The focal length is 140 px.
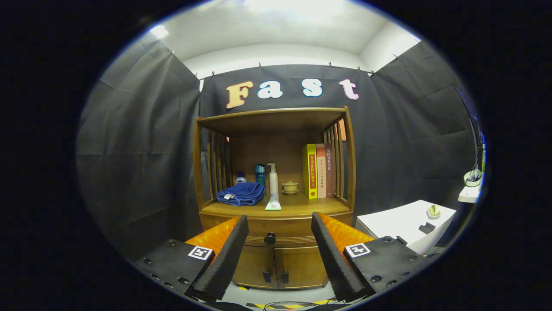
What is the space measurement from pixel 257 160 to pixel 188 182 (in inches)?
27.06

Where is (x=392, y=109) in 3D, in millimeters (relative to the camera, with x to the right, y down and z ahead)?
(1255, -663, 1082)

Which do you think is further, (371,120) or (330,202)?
(371,120)

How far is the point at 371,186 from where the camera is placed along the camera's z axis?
3.538ft

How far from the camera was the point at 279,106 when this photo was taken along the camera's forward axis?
1197mm

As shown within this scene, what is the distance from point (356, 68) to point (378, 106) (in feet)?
2.25

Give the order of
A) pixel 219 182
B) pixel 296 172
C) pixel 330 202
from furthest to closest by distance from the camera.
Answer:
pixel 296 172, pixel 219 182, pixel 330 202

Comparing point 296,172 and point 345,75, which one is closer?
point 296,172

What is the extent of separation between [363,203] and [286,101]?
129.1 centimetres

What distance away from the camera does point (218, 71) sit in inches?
50.14

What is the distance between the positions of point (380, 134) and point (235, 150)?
4.275 ft

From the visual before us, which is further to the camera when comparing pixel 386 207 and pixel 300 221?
pixel 386 207

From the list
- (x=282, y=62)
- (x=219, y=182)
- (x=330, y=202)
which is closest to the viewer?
(x=330, y=202)

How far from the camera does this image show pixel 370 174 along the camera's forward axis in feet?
3.57

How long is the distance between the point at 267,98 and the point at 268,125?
29.68 inches

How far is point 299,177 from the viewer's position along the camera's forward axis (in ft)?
2.65

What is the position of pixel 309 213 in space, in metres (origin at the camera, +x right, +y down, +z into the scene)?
(0.101, 0.203, 0.441)

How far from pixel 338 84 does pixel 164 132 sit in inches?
65.38

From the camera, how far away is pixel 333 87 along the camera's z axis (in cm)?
117.6

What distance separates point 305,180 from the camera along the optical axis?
0.73 meters

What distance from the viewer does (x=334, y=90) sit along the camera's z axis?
1173mm

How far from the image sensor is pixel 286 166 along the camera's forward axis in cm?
81.6

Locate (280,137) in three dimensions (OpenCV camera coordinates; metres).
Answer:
(0.006, -0.161, 0.828)
